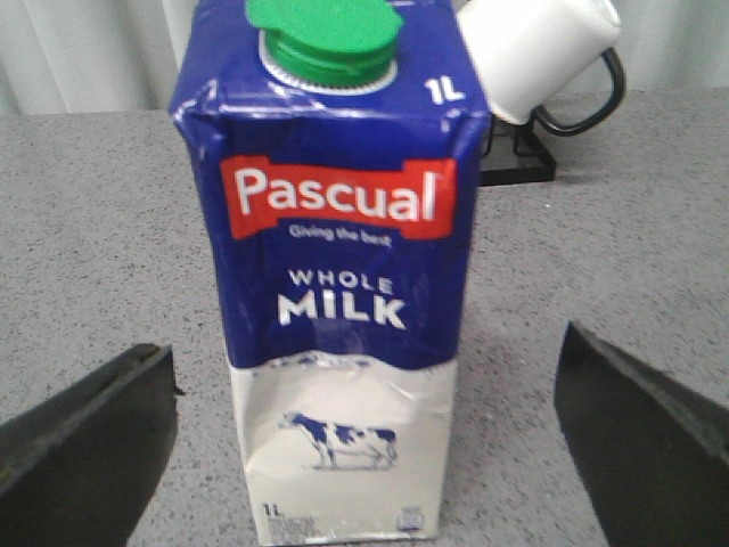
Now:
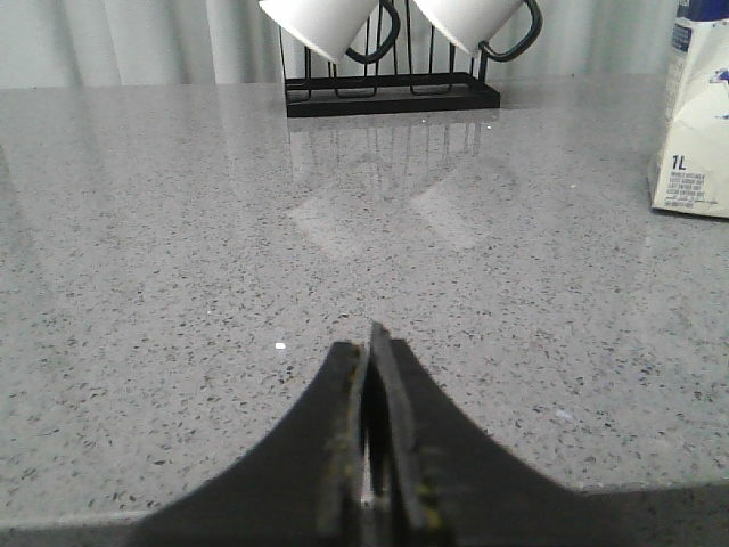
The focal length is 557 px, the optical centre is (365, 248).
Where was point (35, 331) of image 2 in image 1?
out of view
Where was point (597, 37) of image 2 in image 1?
[676, 37]
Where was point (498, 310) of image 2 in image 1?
out of view
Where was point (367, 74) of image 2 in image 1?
hidden
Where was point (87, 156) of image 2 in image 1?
[2, 305]
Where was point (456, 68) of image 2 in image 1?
hidden
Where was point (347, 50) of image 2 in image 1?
hidden
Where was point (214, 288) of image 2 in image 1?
out of view
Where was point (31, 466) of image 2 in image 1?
out of view
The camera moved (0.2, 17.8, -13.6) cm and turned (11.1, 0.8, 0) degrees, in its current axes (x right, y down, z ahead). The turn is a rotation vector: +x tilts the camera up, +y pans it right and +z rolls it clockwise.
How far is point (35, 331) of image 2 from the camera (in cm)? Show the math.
Match in image 1: out of view, so can't triangulate
Depth ≈ 24.9 cm
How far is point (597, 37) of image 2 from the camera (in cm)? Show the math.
Match in image 1: (676, 37)
Lens distortion: small
With the camera's turn undone = (676, 37) rotated by (-11.1, -0.8, 0) degrees = (650, 154)
Parallax in y = 154 - 37 = 117 px
Pixels from centre = 154 - 248 = -94 px
Depth = (focal length * move down - pixels from centre * move ahead) / parallax = (557 * 17.8 - (-94) * (-13.6)) / 117 = (9914.6 - 1278.4) / 117 = 8636.2 / 117 = 73.8 cm
